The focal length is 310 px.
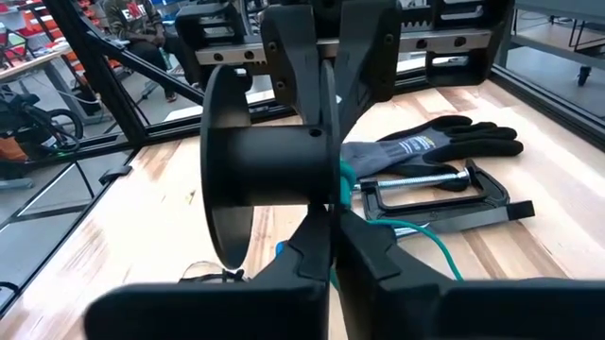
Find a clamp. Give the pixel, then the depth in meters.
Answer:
[439, 211], 0.328 meters

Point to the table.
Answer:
[492, 255]

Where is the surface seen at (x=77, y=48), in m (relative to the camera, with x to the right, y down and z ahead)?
(-0.409, -0.218, 0.551)

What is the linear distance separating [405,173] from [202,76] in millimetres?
283

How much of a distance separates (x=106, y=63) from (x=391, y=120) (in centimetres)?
54.4

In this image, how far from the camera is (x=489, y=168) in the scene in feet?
1.248

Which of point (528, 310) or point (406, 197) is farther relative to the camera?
point (406, 197)

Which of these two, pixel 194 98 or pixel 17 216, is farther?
pixel 17 216

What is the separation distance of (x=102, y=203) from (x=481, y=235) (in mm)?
561

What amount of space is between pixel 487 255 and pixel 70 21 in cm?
71.1

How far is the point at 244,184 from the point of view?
98 millimetres

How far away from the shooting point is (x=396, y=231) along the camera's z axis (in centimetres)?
30.9

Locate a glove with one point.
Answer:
(444, 142)

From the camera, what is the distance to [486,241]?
295mm

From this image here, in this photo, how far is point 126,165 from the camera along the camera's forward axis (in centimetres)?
61.8

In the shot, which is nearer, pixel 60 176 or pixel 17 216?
pixel 17 216

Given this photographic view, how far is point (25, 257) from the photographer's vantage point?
178.2cm

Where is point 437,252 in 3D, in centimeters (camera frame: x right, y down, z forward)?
(13.2, 8.3, 29.6)

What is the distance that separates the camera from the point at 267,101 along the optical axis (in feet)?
2.218

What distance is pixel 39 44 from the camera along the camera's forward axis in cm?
318.7
